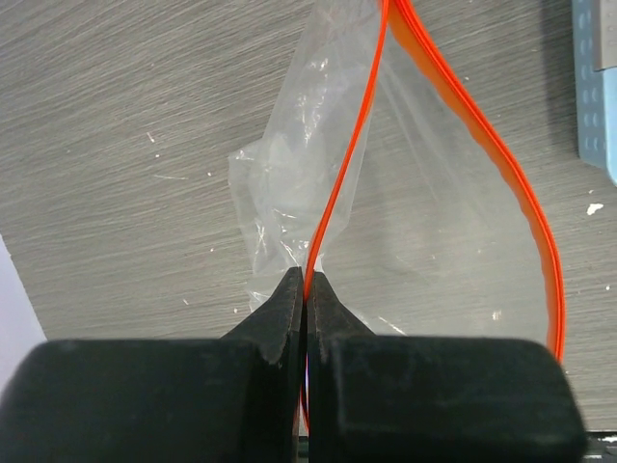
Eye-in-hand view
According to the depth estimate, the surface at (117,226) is 38.8 centimetres from the camera.
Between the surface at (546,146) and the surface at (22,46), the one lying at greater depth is the surface at (22,46).
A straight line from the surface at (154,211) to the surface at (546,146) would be 34.0 centimetres long.
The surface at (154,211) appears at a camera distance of 37.1 centimetres.
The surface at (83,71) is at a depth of 35.0 centimetres.
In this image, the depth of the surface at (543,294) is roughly 29.5 centimetres.
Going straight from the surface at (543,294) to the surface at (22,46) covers 51.9 centimetres.
